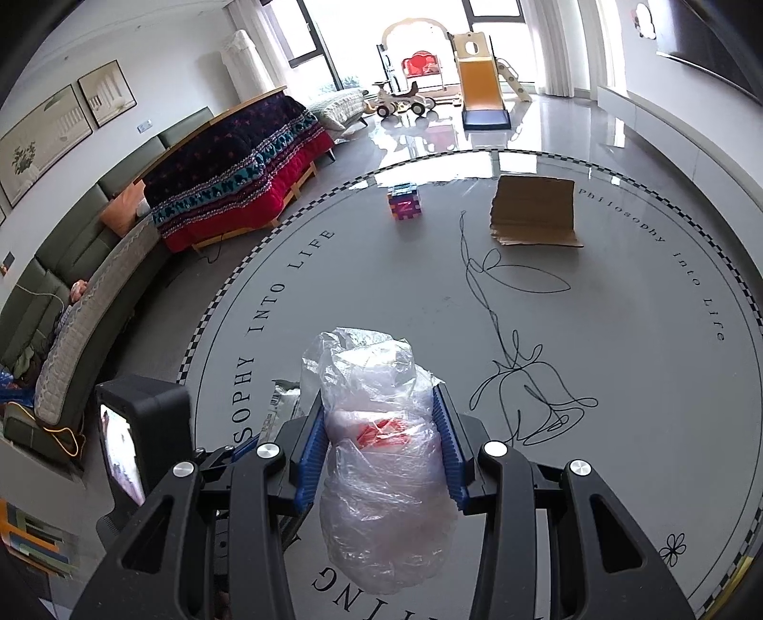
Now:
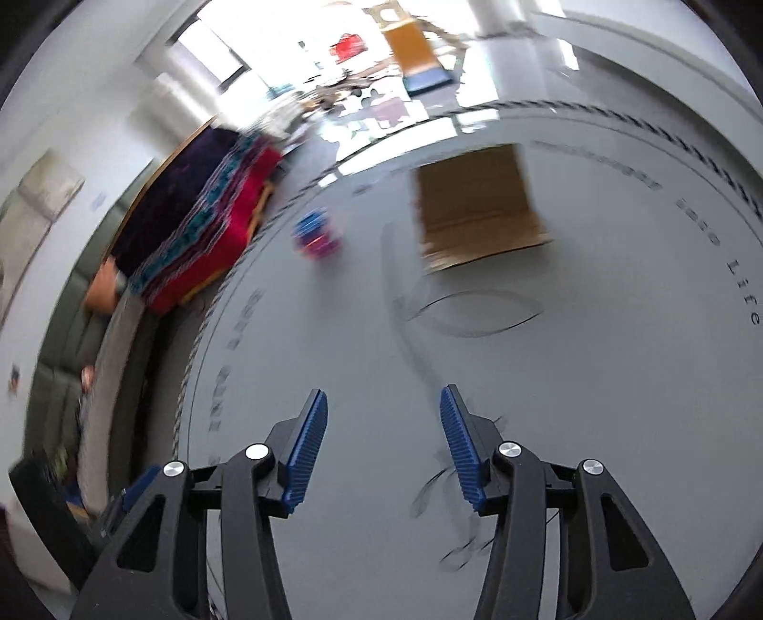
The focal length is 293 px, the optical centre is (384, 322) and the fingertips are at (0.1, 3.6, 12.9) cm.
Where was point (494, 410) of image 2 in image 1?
[535, 340]
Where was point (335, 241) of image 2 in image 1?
[419, 209]
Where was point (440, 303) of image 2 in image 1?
[503, 267]
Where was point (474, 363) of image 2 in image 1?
[523, 308]
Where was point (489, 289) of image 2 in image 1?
[537, 267]
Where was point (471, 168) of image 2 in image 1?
[538, 187]
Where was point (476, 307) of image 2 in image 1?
[526, 275]
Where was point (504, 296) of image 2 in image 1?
[545, 273]
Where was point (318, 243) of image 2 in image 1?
[405, 206]
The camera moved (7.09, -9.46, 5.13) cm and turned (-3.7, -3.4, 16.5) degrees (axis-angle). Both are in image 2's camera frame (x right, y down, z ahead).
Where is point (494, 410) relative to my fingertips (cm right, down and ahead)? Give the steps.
Same point in image 1: (535, 340)
Lens distortion: too large to triangulate
Estimated depth: about 16.5 cm
Right of the camera: about 6.8 cm
Down from the camera: about 5.4 cm
From the fingertips = (right, down, depth) - fingertips = (6.8, 5.4, 16.5) - (0.1, 3.6, 12.9) = (6.7, 1.8, 3.6) cm
Between the fingers? no
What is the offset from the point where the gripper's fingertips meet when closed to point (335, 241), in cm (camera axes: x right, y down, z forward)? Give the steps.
Same point in image 1: (419, 209)
Lens distortion: small
Without the rotation = (419, 209) rotated by (3.7, 3.4, -16.5) degrees = (400, 178)
Parallax in x = 400 - 335 = 65 px
Pixels from centre = 400 - 384 = 16 px
Depth = (focal length * move right - pixels from centre * move ahead) / parallax = (293 * 7.09 - 16 * 5.13) / 65 = (2077.37 - 82.08) / 65 = 1995.29 / 65 = 30.7 cm
Right of the camera: about -5.3 cm
Down from the camera: about -8.8 cm
From the fingertips = (right, down, depth) - fingertips = (-5.3, -8.8, 30.7) - (0.1, 3.6, 12.9) = (-5.4, -12.4, 17.8) cm
Between the fingers? no
